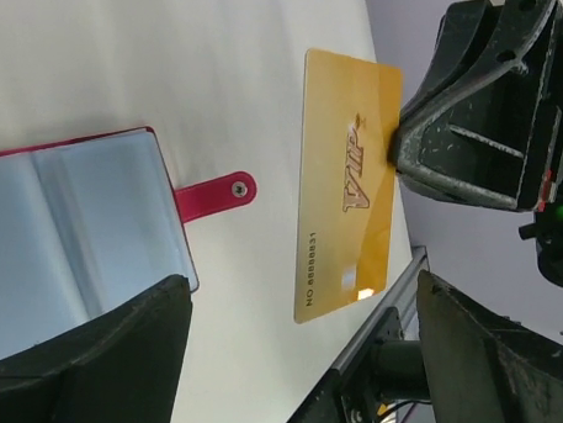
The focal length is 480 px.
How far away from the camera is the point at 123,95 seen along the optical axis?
0.273 metres

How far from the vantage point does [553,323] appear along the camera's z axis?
731 millimetres

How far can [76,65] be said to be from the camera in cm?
24.9

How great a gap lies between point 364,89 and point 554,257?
221 mm

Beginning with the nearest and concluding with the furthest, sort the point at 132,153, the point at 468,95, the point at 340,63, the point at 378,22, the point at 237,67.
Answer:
the point at 340,63, the point at 468,95, the point at 132,153, the point at 237,67, the point at 378,22

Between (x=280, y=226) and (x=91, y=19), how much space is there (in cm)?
20.9

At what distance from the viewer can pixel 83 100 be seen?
0.818 feet

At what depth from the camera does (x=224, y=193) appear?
0.298m

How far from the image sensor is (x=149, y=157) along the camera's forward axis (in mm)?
273

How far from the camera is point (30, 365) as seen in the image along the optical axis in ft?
0.257

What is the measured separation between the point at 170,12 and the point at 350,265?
22.9 centimetres

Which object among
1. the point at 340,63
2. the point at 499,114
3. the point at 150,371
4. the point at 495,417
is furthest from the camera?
the point at 499,114

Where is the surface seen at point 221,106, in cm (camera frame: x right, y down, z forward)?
(-4.3, -7.6, 35.2)

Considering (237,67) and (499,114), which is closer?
(499,114)

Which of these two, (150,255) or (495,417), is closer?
(495,417)

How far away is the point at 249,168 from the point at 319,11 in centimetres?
25.4

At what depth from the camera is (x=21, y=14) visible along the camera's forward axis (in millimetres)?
226

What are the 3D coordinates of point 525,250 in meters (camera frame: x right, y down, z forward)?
(0.378, 0.061, 0.728)

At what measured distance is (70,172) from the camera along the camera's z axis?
0.230 metres

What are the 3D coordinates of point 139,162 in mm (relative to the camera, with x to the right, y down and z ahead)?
(-77, -27, 267)

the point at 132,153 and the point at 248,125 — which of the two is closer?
the point at 132,153

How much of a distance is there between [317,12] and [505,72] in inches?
14.02

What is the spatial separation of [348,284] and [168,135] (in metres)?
0.175
